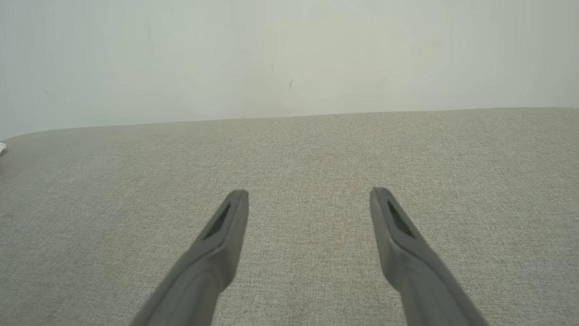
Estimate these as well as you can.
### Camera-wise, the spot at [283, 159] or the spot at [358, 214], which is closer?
spot at [358, 214]

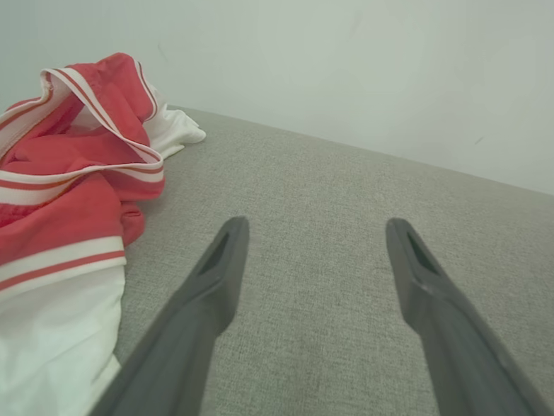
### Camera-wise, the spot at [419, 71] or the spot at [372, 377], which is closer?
spot at [372, 377]

